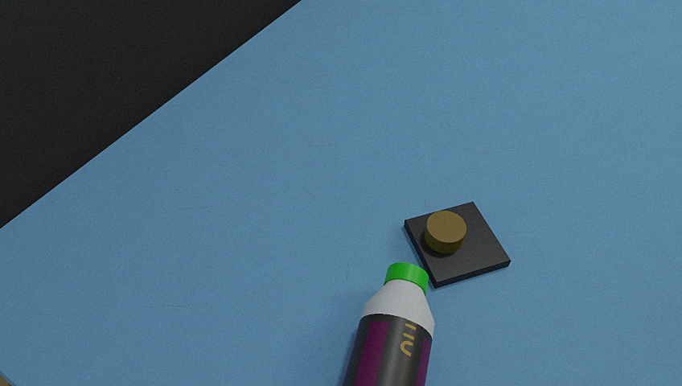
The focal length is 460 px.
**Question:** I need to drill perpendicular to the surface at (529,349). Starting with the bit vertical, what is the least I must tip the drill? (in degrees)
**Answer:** 0

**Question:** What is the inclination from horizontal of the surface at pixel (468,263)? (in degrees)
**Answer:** 0

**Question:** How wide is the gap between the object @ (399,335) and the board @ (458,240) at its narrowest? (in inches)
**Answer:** 0.5

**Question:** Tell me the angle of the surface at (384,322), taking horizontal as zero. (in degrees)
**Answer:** 18

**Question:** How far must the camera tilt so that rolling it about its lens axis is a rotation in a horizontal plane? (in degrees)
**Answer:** 40

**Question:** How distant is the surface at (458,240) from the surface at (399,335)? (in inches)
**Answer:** 4.1

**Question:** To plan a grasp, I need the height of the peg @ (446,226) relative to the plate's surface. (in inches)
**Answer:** 0.6

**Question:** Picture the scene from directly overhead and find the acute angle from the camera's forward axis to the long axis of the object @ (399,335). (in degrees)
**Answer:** 17

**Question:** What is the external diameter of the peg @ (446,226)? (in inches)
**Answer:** 1.2

